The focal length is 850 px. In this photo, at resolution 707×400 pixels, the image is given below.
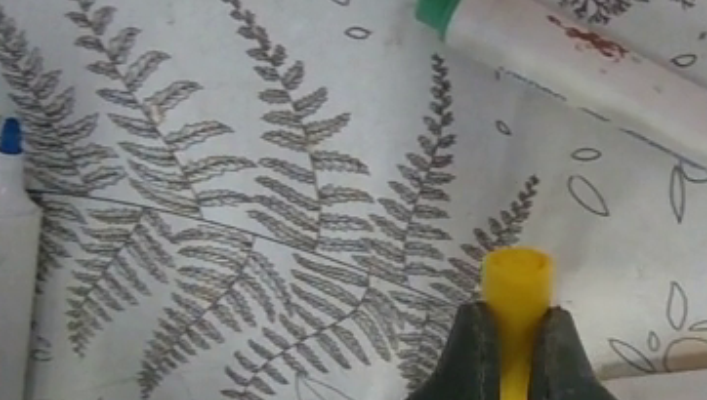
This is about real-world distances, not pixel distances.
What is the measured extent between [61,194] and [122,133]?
0.022m

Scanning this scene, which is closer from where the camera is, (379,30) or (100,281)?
(379,30)

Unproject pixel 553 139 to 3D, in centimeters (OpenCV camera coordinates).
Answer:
(3.6, -1.1, 15.1)

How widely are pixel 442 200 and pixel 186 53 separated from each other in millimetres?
55

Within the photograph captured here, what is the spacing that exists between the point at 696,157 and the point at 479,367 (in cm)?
5.4

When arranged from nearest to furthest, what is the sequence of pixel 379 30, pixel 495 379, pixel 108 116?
pixel 495 379 → pixel 379 30 → pixel 108 116

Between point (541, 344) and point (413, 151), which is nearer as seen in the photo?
point (541, 344)

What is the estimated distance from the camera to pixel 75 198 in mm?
191

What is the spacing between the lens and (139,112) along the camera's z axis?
0.178m

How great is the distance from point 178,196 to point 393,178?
0.046 metres

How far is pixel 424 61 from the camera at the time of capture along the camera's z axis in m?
0.154

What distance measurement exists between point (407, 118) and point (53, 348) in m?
0.106

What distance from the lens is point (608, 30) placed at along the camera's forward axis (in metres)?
0.141

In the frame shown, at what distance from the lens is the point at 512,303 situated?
13.3 cm

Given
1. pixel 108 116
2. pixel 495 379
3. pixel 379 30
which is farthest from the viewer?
pixel 108 116

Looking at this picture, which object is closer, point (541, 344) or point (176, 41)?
point (541, 344)

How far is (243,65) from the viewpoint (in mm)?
166

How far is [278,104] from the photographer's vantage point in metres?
0.167

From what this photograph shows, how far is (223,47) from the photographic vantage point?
16.6cm

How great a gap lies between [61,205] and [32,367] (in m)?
0.046

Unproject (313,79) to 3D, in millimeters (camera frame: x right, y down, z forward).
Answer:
(-7, -22, 163)

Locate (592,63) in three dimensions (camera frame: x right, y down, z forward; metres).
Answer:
(0.038, -0.022, 0.132)

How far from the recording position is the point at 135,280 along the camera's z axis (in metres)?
0.195
